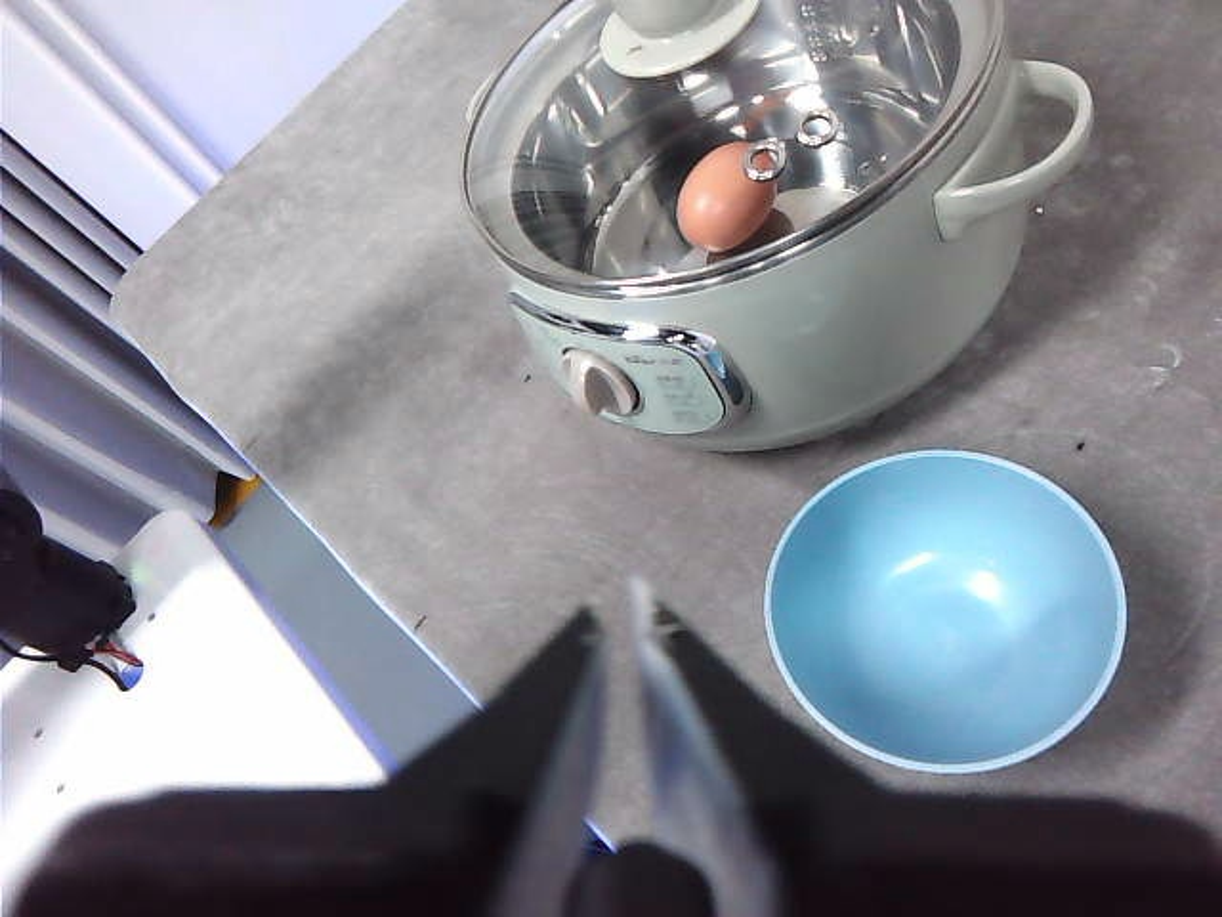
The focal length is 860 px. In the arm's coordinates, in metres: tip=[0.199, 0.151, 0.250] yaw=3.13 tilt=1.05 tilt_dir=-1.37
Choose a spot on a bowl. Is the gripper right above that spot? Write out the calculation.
Bowl: pixel (946, 608)
Where the gripper would land: (839, 899)
Error right in the image: about 0.059 m
Error up in the image: about 0.098 m
Image right, in the arm's axes = (cos(yaw), sin(yaw)) = (cos(3.13), sin(3.13)) = (-1.000, 0.012)
Image up, in the arm's axes = (-sin(yaw), cos(yaw)) = (-0.012, -1.000)
Move = error right * image right + error up * image up = 0.059 * (-1.000, 0.012) + 0.098 * (-0.012, -1.000) = (-0.060, -0.097) m
New position = tip + move = (0.199, 0.151) + (-0.060, -0.097) = (0.139, 0.054) m
Length of the move = sqrt((-0.060)^2 + (-0.097)^2) = 0.114 m
Lined up (within 0.02 m)? 0.114 >= 0.02, so no
